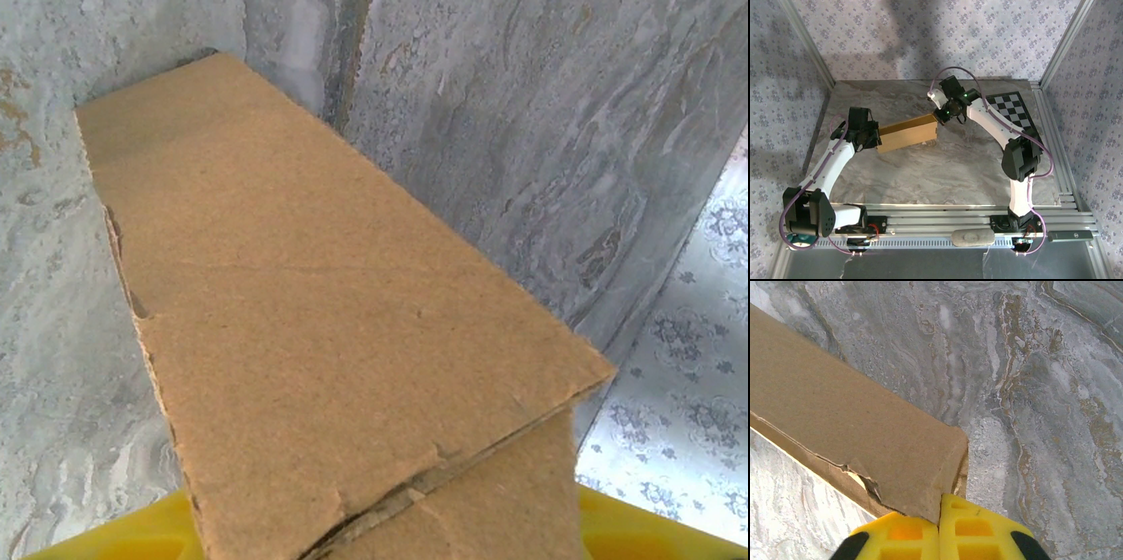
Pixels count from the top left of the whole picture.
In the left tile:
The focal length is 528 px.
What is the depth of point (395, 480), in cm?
6.4
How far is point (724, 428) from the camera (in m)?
0.48
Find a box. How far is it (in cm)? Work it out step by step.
Pixel: (325, 338)
Edges: (164, 412), (538, 302)
Size in the image = sqrt((538 - 164)^2 + (412 - 302)^2) = 390 px
Actual size: about 5.9 cm
Depth = focal length * actual size / size in the image = 528 * 5.9 / 390 = 8.0 cm
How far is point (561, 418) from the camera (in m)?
0.07
